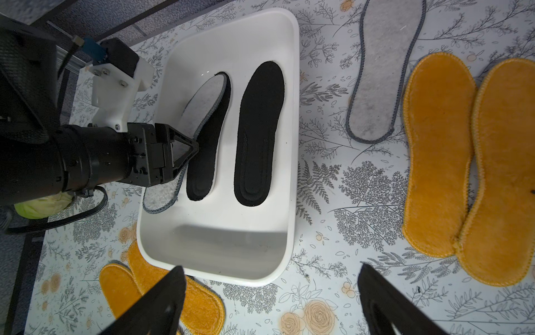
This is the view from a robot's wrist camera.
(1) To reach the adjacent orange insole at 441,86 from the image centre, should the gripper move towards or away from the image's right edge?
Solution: towards
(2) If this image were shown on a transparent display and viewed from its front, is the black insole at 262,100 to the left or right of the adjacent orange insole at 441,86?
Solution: left
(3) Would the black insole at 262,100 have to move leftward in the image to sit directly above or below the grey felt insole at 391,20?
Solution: no
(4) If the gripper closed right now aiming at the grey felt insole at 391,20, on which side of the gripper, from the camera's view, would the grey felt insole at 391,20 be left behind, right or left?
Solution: right
